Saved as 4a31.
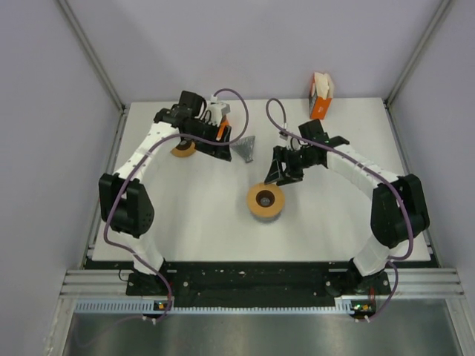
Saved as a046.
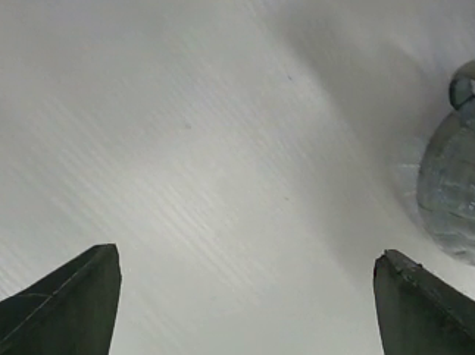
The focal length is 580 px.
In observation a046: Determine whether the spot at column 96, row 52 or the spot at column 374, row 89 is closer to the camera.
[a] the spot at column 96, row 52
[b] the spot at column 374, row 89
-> a
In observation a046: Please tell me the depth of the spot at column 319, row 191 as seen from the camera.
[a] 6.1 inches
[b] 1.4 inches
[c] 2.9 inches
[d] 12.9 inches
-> d
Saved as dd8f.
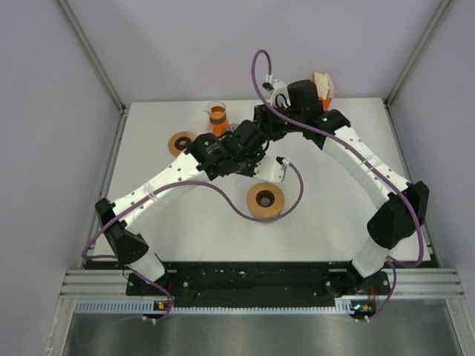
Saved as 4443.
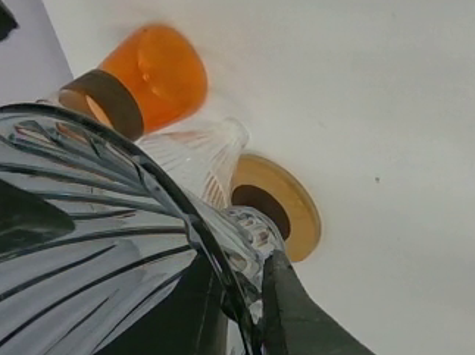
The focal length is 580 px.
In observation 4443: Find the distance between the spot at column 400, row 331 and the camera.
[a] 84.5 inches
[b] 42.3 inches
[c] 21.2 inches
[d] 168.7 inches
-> c
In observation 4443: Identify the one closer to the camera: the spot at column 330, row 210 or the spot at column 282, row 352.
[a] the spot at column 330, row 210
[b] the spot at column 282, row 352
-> b
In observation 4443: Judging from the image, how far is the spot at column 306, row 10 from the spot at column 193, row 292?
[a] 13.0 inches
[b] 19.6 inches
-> a
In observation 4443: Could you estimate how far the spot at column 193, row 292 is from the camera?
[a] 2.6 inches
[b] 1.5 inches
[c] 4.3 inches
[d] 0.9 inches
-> c
